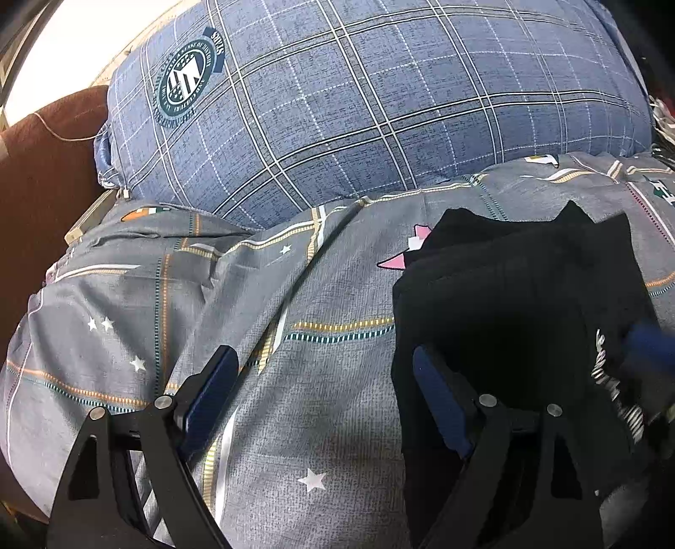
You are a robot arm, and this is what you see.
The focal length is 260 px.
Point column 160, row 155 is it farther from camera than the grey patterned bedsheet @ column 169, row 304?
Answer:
Yes
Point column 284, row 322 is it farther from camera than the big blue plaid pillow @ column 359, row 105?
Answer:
No
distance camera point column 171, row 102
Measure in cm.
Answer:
28.4
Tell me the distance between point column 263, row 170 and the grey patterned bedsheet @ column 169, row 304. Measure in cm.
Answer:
20.9
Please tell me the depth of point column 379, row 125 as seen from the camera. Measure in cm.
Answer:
28.3
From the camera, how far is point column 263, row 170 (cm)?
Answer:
32.4
